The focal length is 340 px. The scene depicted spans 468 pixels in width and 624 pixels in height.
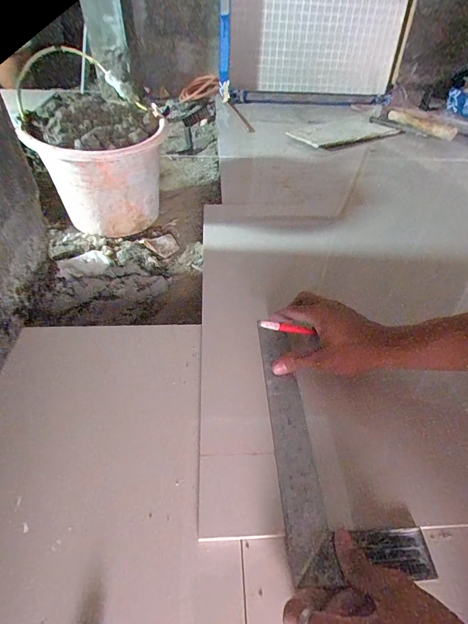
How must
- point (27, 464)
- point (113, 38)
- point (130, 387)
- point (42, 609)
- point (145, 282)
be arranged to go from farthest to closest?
point (113, 38) > point (145, 282) > point (130, 387) > point (27, 464) > point (42, 609)

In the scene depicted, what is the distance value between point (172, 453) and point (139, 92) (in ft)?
4.98

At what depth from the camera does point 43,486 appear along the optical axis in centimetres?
34.3

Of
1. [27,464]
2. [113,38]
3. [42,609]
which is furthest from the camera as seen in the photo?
[113,38]

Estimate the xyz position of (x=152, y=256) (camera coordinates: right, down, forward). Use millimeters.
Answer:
(-160, -109, 661)

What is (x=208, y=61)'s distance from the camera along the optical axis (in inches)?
55.08

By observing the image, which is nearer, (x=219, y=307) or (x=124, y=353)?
(x=124, y=353)

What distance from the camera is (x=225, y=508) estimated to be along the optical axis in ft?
1.10

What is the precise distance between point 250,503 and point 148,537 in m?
0.10

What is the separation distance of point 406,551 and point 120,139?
686 mm

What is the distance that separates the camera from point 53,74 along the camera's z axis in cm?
117.5

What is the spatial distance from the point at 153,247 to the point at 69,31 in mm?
921

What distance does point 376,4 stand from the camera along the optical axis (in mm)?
1072

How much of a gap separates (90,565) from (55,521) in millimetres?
53

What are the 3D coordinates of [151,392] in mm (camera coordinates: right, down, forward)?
(-102, 99, 420)

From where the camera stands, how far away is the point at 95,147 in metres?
0.55

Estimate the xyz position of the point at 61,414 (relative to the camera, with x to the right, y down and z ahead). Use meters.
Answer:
(-0.204, 0.120, 0.400)

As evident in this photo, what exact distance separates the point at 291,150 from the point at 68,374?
0.81 m

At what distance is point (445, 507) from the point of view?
34.1cm

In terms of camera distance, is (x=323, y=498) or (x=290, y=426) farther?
(x=290, y=426)

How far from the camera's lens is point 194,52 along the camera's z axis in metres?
1.33

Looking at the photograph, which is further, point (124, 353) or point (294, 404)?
point (124, 353)

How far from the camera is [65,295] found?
1.800ft
